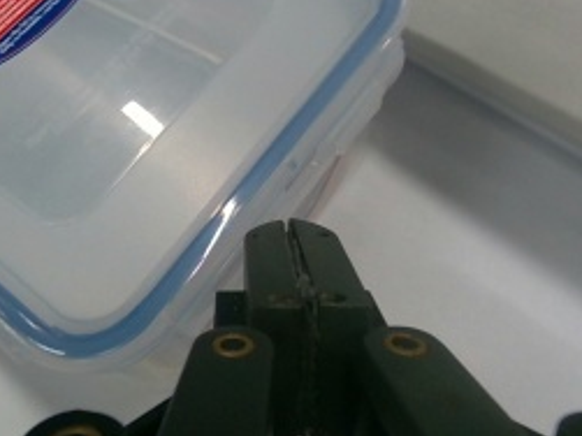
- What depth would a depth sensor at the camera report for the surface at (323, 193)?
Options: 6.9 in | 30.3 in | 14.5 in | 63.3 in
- 6.9 in
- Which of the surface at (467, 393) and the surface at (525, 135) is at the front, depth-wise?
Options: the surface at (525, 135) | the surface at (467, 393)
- the surface at (467, 393)
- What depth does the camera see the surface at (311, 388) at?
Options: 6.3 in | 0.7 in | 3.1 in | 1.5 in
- 3.1 in
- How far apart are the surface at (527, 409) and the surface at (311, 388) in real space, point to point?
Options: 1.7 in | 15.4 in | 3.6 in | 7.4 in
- 3.6 in
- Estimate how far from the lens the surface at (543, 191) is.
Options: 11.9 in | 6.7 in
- 6.7 in
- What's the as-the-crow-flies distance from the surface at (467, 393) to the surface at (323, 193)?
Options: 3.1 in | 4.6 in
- 4.6 in
